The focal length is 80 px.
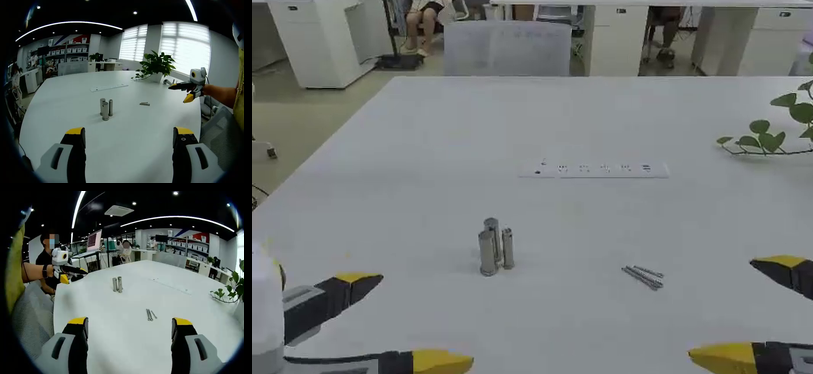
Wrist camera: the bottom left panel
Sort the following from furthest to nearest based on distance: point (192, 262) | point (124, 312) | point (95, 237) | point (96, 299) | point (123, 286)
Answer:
point (192, 262), point (95, 237), point (123, 286), point (96, 299), point (124, 312)

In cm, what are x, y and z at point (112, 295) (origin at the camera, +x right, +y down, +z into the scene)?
(-6.1, 5.3, 35.7)

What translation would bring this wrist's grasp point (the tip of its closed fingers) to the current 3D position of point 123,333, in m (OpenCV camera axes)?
(-0.013, 0.072, 0.064)

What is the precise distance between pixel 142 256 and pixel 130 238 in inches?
125.76

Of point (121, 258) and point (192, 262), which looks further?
point (192, 262)

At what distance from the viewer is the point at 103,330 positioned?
0.196m

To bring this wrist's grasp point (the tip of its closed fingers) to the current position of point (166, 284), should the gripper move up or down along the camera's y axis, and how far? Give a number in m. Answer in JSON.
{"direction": "up", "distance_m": 0.056}

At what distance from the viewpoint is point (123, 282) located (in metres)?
0.484

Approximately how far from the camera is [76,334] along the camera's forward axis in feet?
0.261

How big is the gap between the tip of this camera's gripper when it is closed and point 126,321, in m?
0.116

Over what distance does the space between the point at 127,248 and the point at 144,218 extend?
3002 millimetres

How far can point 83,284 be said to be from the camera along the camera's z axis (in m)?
0.460

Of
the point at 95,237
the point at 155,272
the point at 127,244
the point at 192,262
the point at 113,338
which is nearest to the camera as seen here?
the point at 113,338

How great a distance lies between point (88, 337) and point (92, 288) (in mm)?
285

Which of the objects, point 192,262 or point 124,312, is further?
point 192,262

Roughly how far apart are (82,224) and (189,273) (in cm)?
525.7

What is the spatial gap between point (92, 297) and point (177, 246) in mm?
5548

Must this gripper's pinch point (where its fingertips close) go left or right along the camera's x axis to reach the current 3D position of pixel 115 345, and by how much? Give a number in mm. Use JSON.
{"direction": "left", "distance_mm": 31}

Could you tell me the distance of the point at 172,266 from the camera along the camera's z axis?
89.3 centimetres

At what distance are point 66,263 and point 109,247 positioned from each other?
5.834 feet

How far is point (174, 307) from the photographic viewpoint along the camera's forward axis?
0.876ft

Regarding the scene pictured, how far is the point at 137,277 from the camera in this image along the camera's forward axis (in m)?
0.548

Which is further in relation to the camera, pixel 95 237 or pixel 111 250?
pixel 111 250

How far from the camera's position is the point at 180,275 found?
576 mm

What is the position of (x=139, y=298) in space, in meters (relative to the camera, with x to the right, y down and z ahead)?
(0.056, 0.063, 0.328)

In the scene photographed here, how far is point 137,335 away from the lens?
182 millimetres

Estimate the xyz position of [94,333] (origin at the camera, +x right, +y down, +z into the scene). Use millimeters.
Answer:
(-88, 139, 183)
